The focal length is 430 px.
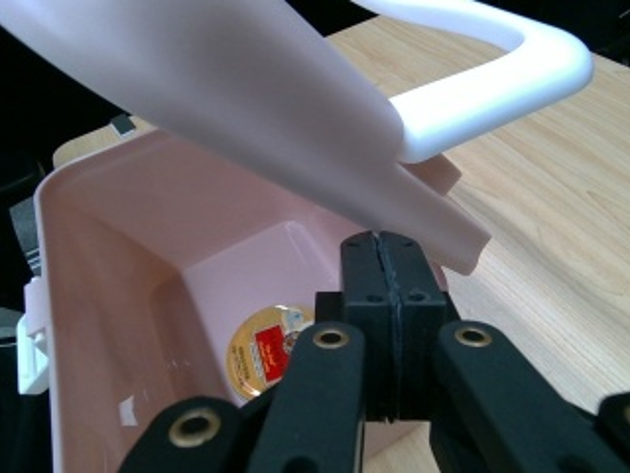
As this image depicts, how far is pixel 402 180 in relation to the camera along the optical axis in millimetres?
128

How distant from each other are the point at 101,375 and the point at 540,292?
277 mm

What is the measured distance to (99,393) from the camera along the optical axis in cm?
20.2

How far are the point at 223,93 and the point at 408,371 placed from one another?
62 millimetres

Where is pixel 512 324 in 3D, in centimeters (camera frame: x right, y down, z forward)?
(13.5, 6.0, 28.3)

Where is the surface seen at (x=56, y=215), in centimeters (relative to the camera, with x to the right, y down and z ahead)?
(-15.5, -1.2, 26.6)

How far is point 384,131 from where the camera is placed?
10.8 centimetres

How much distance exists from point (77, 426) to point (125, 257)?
165mm

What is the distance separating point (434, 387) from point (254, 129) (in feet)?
0.20

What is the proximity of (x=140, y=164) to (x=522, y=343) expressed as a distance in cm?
28.0

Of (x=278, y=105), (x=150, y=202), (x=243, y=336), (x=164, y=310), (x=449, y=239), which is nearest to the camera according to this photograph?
(x=278, y=105)

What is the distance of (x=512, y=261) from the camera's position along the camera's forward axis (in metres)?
0.32

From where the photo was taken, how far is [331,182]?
10.9cm

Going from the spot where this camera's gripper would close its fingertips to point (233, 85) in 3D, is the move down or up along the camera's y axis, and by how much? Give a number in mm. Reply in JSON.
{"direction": "up", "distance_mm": 35}

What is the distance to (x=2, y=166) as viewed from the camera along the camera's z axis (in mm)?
481

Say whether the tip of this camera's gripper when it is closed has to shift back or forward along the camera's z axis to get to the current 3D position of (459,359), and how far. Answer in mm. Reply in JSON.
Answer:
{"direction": "back", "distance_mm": 47}

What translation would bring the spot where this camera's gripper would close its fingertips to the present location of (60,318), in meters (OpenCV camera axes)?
(-0.133, 0.031, 0.092)

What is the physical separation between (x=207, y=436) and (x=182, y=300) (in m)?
0.30

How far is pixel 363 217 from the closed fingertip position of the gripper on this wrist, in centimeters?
2.2

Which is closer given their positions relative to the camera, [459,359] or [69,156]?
[459,359]

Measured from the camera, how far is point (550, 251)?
0.31 metres

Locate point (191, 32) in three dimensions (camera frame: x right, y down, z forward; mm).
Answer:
(-21, -35, 74)

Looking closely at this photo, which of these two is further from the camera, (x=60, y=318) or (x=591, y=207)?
(x=591, y=207)

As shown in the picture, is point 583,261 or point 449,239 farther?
point 583,261

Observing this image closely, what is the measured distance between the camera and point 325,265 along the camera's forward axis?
0.34 meters

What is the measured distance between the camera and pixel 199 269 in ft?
1.18

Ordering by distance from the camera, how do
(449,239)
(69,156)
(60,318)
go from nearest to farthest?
1. (449,239)
2. (60,318)
3. (69,156)
